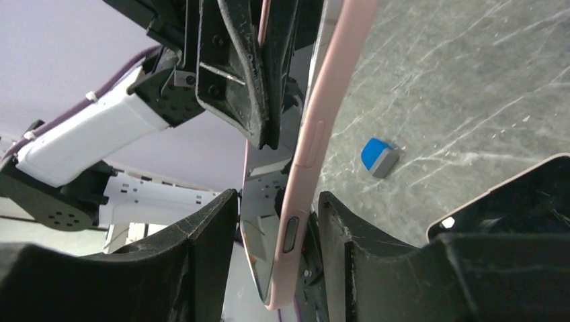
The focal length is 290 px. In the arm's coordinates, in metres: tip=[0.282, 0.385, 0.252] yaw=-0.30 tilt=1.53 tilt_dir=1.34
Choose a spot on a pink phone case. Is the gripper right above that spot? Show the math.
Pink phone case: at (303, 191)
Going straight down, the gripper lands at: (529, 262)
Error right in the image ≈ 0.033 m (as if seen from straight overhead; perspective puts the point's pixel left of the landing spot)
Error up in the image ≈ -0.014 m (as if seen from straight overhead; perspective puts the point's pixel above the landing spot)
Image right, in the arm's axes = (cos(yaw), sin(yaw)) = (cos(-0.30), sin(-0.30)) = (0.955, -0.296)
Image up, in the arm's axes = (-sin(yaw), cos(yaw)) = (0.296, 0.955)
Move = error right × image right + error up × image up = 0.033 × (0.955, -0.296) + (-0.014) × (0.296, 0.955) = (0.027, -0.023) m
Goal = tip + move = (0.282, 0.385) + (0.027, -0.023) = (0.309, 0.362) m
Length of the move = √(0.027² + (-0.023)²) = 0.035 m
Lined up (within 0.02 m)? 0.035 ≥ 0.02, so no
